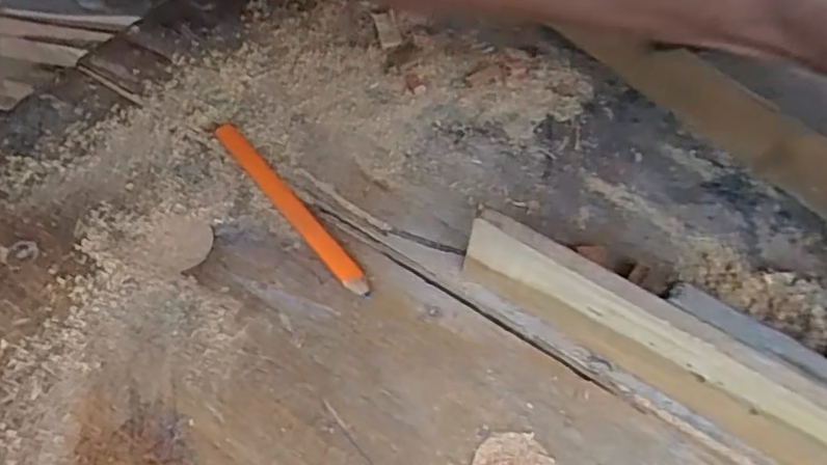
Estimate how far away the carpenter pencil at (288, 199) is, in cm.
33.9
